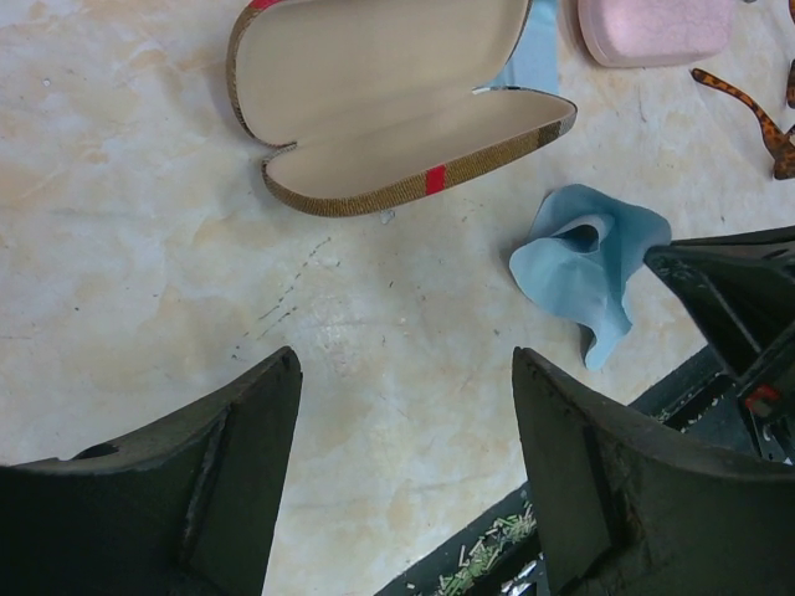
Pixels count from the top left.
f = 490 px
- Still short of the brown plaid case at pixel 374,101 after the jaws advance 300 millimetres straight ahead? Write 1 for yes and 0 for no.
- 0
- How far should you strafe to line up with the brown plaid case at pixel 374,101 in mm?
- Left: 17 millimetres.
